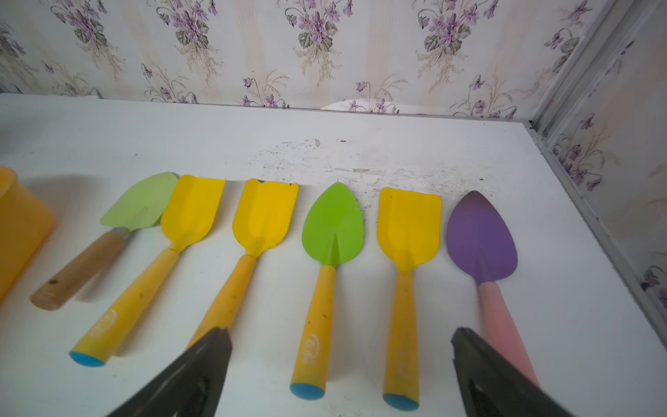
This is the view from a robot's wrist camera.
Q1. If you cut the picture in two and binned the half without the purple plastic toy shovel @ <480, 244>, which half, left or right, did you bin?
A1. Left

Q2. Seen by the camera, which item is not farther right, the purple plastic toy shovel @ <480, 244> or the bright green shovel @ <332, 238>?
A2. The bright green shovel

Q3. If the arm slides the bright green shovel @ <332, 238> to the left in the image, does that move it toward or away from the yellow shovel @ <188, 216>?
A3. Toward

